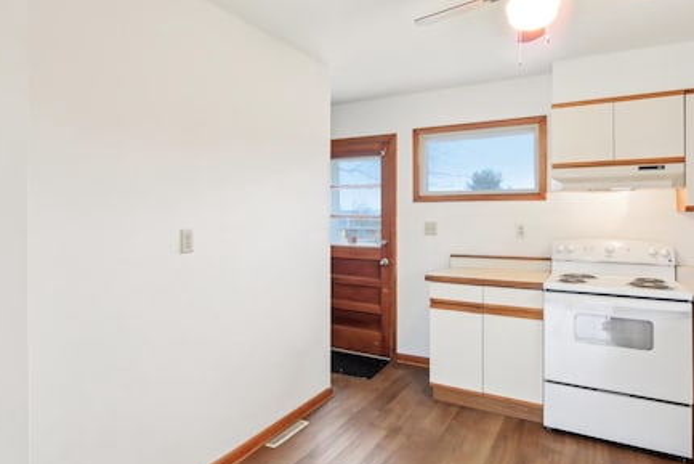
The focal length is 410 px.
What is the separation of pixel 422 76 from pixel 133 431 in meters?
2.85

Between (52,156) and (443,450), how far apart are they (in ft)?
7.78

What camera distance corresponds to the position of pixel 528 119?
10.2 ft

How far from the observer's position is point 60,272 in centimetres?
158

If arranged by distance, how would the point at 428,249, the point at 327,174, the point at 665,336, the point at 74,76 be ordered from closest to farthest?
the point at 74,76 → the point at 665,336 → the point at 327,174 → the point at 428,249

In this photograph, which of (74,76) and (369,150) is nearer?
(74,76)

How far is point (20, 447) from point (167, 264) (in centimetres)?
95

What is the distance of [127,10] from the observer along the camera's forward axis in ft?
5.73

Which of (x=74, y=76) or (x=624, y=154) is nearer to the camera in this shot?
(x=74, y=76)

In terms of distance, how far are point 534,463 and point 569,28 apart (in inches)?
95.8

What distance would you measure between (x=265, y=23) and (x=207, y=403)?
81.3 inches

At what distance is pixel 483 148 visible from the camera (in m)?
3.38

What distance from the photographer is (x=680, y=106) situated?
236 centimetres

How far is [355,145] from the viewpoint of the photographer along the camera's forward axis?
392cm

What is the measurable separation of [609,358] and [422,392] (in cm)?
133

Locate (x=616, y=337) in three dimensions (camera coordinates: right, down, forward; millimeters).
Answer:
(1561, 607, 2297)

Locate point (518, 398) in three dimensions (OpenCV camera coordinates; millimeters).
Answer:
(1132, 1086, 2667)

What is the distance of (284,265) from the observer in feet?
8.72

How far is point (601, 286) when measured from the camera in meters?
2.35

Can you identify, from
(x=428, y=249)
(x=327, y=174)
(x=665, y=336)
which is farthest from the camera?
(x=428, y=249)

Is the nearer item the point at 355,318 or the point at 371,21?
the point at 371,21

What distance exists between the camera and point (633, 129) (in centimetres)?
248

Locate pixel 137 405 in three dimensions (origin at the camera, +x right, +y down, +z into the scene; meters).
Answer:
(-0.89, 0.73, 1.86)
